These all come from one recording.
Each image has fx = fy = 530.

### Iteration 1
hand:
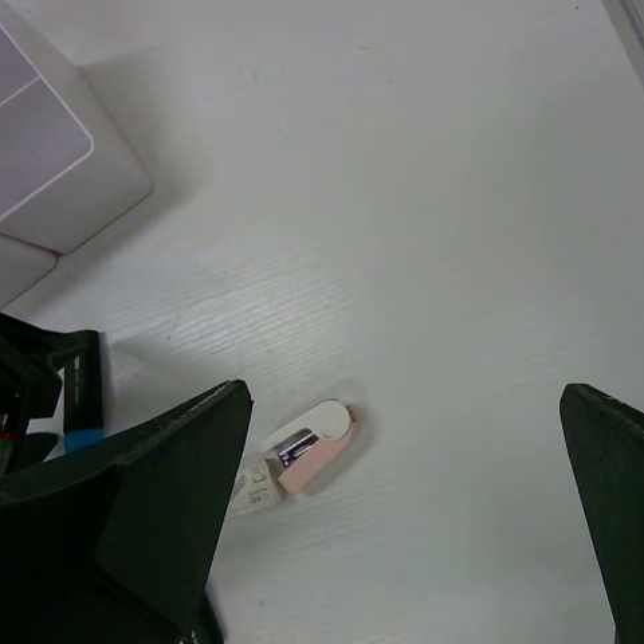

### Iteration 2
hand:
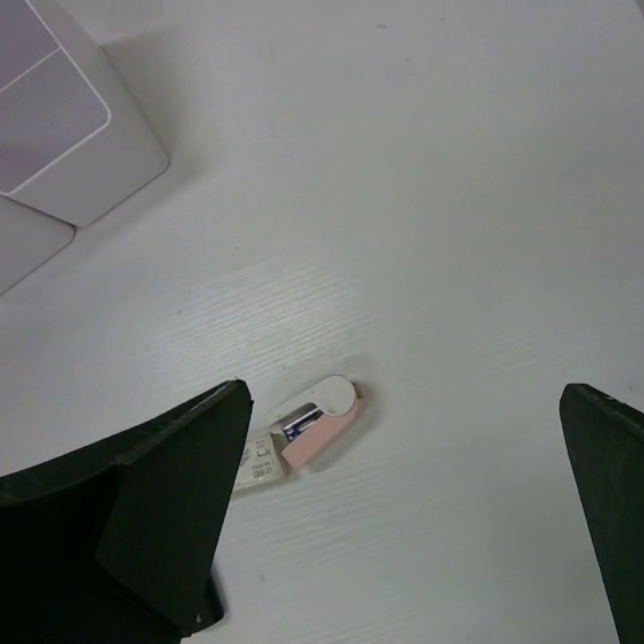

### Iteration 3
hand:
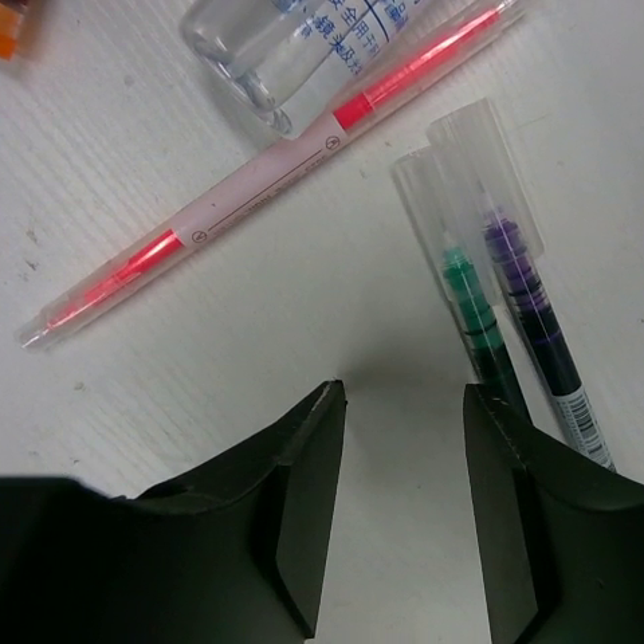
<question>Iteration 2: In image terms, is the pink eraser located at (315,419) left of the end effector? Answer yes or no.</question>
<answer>yes</answer>
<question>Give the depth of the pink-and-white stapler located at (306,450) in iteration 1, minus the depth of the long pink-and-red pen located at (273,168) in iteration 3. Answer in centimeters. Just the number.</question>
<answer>21.5</answer>
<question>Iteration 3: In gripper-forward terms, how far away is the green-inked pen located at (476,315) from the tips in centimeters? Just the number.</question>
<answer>1.5</answer>
